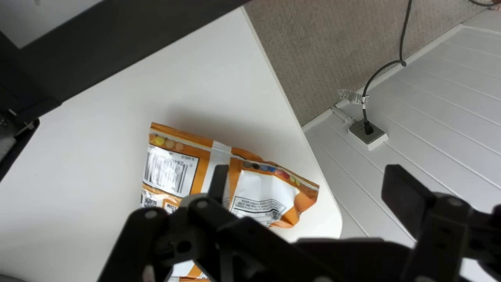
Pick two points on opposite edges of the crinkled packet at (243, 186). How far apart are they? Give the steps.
True size ≈ 12.9 cm
Edges: (146, 164), (314, 203)
Size in pixels = √((314 - 146)² + (203 - 164)²) = 172 px
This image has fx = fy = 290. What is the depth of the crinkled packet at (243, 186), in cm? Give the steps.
Distance = focal length × true size / size in pixels = 290 × 12.9 / 172 = 21.8 cm
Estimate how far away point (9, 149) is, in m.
0.14
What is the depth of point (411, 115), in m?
0.98
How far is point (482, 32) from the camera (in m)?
1.09
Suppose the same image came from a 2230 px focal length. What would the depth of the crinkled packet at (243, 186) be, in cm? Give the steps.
Distance = focal length × true size / size in pixels = 2230 × 12.9 / 172 = 167.2 cm
